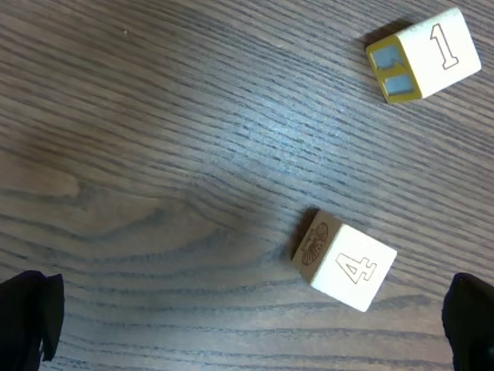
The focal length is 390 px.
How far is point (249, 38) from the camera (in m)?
0.180
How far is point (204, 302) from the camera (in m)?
0.186
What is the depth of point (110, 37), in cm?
17.2
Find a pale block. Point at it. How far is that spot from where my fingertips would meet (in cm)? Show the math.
Where the fingertips would meet: pixel (235, 295), depth ≈ 9.5 cm
Pale block: pixel (344, 260), depth ≈ 16.2 cm
Ahead = object depth - fingertip depth = 16.2 - 9.5 = 6.7 cm
Right of the fingertips ≈ 4.5 cm
Down from the fingertips ≈ 0.9 cm
Total distance = sqrt(ahead^2 + right^2 + down^2) = sqrt(6.7^2 + 4.5^2 + 0.9^2) = 8.1 cm
